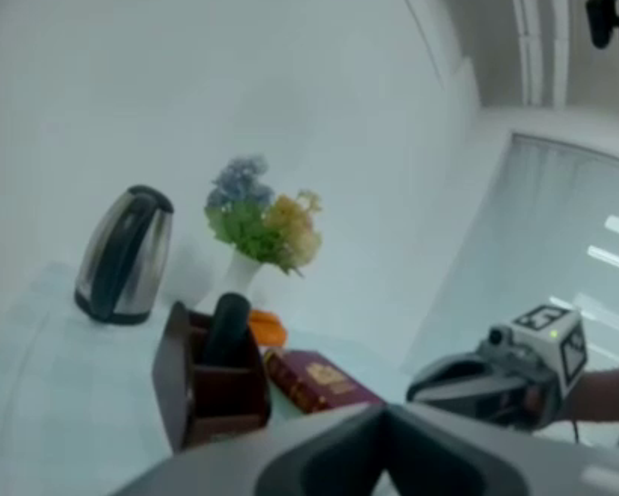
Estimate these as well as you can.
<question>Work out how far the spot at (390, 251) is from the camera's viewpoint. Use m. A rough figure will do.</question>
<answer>I'd say 1.04 meters.</answer>
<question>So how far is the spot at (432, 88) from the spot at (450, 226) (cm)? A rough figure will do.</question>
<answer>They're about 72 centimeters apart.</answer>
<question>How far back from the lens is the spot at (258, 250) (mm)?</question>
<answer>It's about 402 millimeters away.</answer>
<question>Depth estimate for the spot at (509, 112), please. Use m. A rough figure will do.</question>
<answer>I'd say 1.13 meters.</answer>
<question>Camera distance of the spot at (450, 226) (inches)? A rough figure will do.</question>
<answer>Somewhere near 42 inches.</answer>
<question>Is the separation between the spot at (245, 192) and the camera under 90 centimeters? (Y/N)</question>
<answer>Y</answer>
